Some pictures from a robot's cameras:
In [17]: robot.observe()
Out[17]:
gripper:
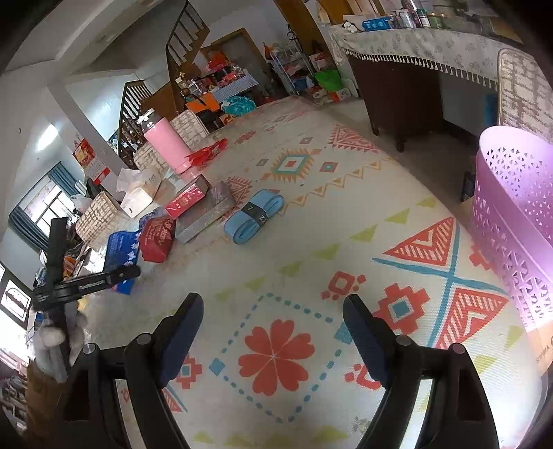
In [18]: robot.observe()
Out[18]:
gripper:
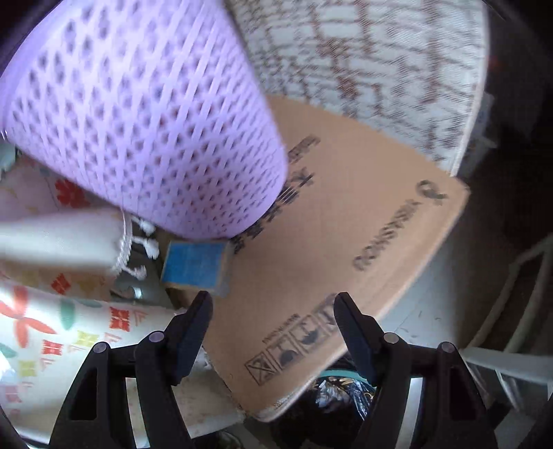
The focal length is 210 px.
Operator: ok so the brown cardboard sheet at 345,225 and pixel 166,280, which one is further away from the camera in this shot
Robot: Pixel 166,280 is farther.
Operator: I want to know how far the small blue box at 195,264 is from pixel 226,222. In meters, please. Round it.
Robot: Close to 0.06 meters.
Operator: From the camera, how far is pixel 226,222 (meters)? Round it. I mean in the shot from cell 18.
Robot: Approximately 0.21 meters.
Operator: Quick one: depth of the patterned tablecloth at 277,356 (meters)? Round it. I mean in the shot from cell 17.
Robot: 0.12 meters.
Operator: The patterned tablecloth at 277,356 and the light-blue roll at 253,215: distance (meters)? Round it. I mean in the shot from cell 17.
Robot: About 0.12 meters.
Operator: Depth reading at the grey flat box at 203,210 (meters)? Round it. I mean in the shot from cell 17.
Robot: I'd say 0.25 meters.
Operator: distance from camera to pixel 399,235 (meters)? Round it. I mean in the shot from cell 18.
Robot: Pixel 399,235 sits about 0.17 meters away.
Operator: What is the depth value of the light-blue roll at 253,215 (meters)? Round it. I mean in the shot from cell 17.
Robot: Close to 0.20 meters.
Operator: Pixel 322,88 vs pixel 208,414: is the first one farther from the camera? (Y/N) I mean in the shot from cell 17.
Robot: Y
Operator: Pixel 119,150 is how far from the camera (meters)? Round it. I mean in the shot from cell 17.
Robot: Pixel 119,150 sits about 2.52 meters away.
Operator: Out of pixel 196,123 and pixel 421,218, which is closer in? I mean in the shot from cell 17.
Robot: Pretty sure it's pixel 421,218.
